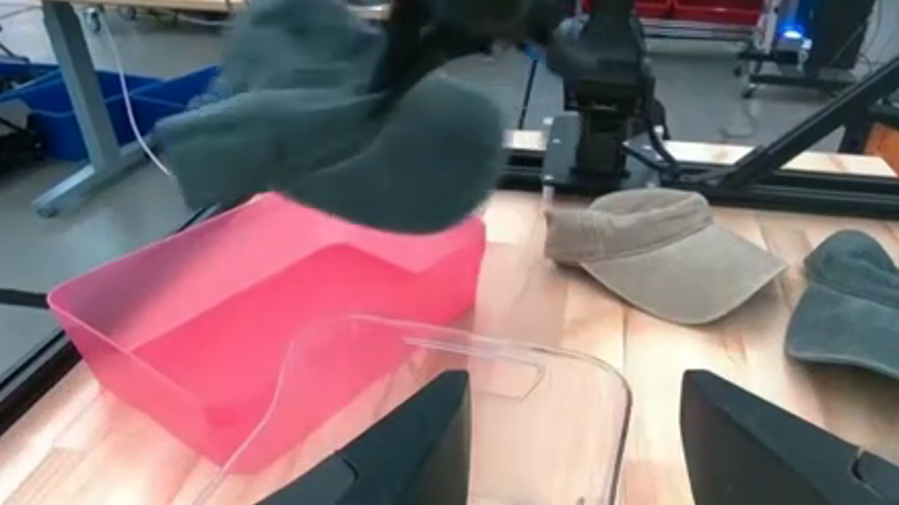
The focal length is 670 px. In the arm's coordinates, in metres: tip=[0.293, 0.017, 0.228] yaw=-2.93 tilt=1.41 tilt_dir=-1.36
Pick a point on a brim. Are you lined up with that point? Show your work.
Brim: at (846, 330)
Where the gripper would land if lowered straight down: below the image
Error right in the image ≈ 0.230 m
Error up in the image ≈ 0.317 m
Image right, in the arm's axes = (cos(yaw), sin(yaw)) = (cos(-2.93), sin(-2.93)) = (-0.978, -0.210)
Image up, in the arm's axes = (-sin(yaw), cos(yaw)) = (0.210, -0.978)
Move = error right · image right + error up · image up = 0.230 · (-0.978, -0.210) + 0.317 · (0.210, -0.978) = (-0.158, -0.358) m
New position = tip + move = (0.293, 0.017) + (-0.158, -0.358) = (0.135, -0.341) m
Length of the move = √((-0.158)² + (-0.358)²) = 0.391 m
Lined up (within 0.02 m)? 0.391 ≥ 0.02, so no
